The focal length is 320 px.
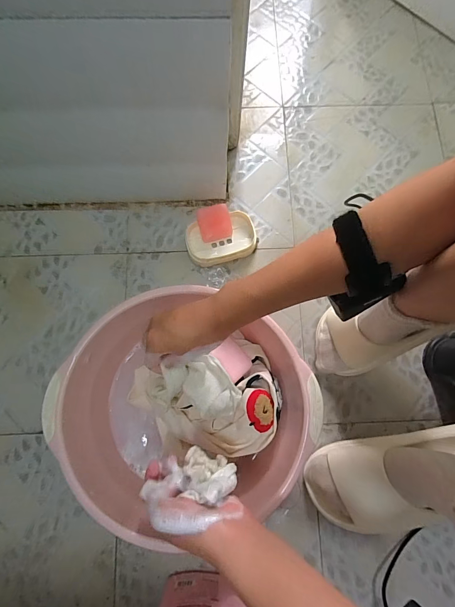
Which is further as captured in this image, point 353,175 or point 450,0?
point 450,0

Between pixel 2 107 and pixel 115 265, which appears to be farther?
pixel 115 265

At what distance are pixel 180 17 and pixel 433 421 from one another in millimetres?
620

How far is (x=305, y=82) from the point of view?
2.282 feet

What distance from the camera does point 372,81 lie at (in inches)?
27.63

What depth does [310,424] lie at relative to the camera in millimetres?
372

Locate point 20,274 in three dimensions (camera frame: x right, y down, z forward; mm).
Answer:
(-366, -51, 561)

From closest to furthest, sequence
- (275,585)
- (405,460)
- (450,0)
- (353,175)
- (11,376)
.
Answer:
(275,585), (405,460), (11,376), (353,175), (450,0)

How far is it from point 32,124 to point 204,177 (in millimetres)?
244

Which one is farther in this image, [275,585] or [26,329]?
[26,329]

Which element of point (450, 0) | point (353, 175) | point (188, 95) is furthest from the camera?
point (450, 0)

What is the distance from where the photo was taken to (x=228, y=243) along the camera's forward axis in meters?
0.573

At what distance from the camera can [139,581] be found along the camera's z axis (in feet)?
1.431

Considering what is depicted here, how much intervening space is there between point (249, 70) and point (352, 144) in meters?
0.285

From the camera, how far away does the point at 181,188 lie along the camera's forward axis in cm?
56.0

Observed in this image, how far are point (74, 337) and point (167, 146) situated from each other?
0.339m

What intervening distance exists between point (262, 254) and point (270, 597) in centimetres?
46.4

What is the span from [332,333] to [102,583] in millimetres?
501

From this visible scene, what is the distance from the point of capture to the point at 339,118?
0.665 m

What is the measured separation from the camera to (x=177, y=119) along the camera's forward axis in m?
0.421

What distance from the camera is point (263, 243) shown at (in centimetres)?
58.0

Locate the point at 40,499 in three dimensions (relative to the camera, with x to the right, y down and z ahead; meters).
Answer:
(-0.286, 0.300, 0.467)

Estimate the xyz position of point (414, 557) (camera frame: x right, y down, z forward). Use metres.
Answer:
(0.276, 0.376, 0.452)
